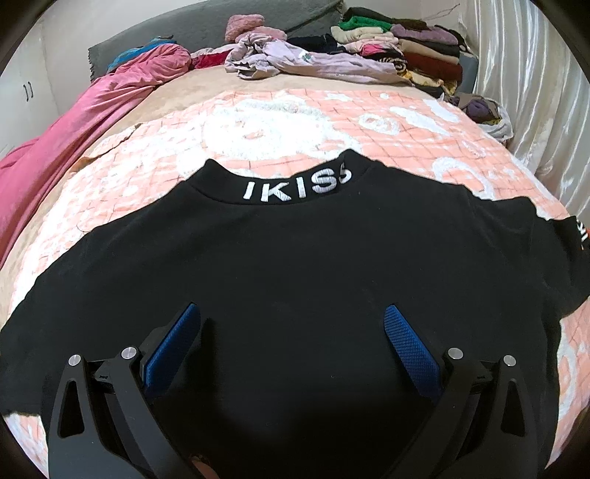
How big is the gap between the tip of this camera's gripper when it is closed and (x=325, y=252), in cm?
3.6

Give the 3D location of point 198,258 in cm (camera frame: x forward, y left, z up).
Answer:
(13.6, 6.1, -1.0)

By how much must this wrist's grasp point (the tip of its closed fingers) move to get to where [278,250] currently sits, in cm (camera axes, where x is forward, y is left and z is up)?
(1.0, 0.9, 3.0)

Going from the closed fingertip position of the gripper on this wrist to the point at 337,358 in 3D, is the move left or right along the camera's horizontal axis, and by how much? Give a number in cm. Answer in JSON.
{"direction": "right", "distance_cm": 2.3}

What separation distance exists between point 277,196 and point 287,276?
2.67 inches

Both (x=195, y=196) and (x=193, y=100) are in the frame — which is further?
(x=193, y=100)

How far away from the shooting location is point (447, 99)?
0.981 metres

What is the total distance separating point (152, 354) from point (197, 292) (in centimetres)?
6.0

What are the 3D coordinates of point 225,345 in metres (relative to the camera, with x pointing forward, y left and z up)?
(0.105, 0.035, -0.053)

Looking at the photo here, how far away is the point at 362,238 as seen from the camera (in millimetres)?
146

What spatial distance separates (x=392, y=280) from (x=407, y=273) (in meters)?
0.012

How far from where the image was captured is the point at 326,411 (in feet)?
0.276

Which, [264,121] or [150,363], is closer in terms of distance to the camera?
[150,363]

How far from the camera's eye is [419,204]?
6.49 inches

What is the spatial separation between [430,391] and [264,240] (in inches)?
4.90

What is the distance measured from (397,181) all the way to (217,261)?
16.0 centimetres

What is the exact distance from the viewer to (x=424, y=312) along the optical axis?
0.374ft

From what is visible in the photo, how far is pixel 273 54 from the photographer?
58.0cm

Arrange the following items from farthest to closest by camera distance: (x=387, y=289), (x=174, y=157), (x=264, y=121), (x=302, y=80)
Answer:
(x=302, y=80) > (x=264, y=121) > (x=174, y=157) > (x=387, y=289)

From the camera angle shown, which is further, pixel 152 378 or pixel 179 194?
pixel 179 194

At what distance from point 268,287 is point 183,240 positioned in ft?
0.229

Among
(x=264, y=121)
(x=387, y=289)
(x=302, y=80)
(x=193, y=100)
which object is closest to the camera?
(x=387, y=289)

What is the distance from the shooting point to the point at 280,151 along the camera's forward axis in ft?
0.789

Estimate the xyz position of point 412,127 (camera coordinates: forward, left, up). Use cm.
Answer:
(29.8, -19.2, 18.6)

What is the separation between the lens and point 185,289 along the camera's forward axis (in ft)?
0.404

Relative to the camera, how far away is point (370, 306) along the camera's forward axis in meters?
0.118

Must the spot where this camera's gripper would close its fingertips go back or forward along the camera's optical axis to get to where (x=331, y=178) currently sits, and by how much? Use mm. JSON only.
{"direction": "forward", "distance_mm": 42}
